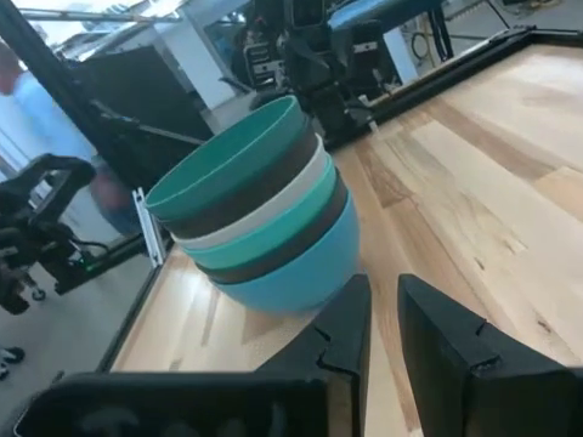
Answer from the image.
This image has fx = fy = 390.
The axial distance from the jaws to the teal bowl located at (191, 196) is 0.16m.
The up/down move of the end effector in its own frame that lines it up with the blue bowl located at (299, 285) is 0.10m down.
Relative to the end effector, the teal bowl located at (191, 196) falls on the left.
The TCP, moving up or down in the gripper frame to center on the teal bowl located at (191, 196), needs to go 0.02m down.
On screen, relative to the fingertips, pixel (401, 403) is lower.
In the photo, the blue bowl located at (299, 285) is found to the left of the gripper.
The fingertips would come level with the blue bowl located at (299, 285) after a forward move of 0.18m.
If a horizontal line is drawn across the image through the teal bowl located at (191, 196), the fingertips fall below it.
